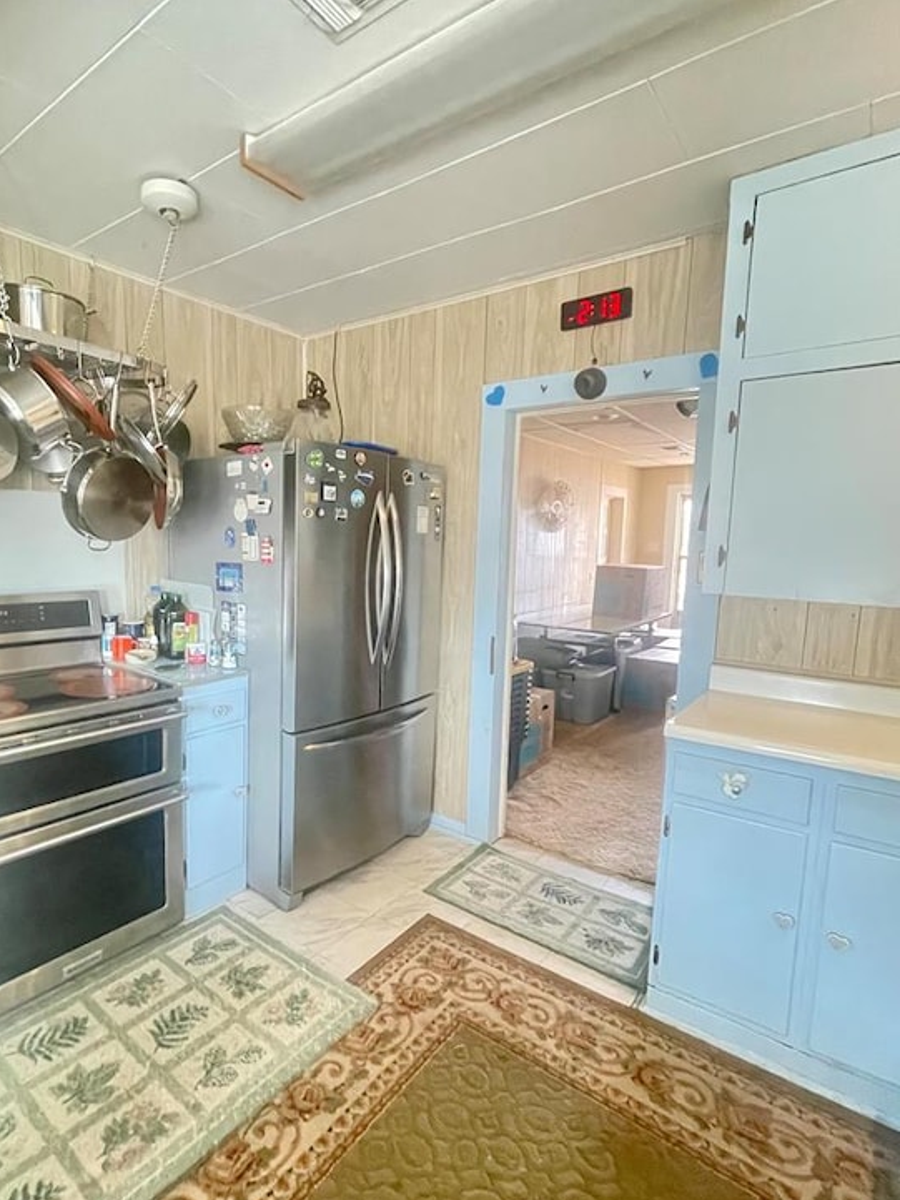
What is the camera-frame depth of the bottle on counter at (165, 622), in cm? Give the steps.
Edge pixels: (171, 592), (166, 659)
True size across the view: about 29.1 cm
Apparent size = sqrt((171 - 166)^2 + (659 - 592)^2) = 67 px
Focal length: about 630 px
Depth = focal length * true size / apparent size = 630 * 29.1 / 67 = 273.6 cm
